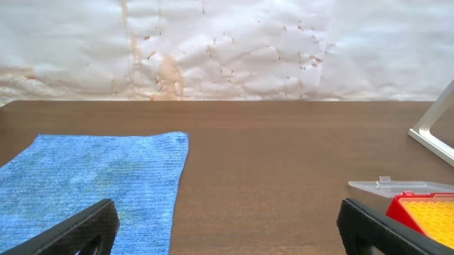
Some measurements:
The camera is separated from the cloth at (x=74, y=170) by 36.7 centimetres.
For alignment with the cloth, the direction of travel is left.
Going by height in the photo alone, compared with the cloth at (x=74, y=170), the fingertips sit lower.
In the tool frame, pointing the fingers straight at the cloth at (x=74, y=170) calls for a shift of 25.1 centimetres left and 15.0 centimetres down.
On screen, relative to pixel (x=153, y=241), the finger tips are higher.
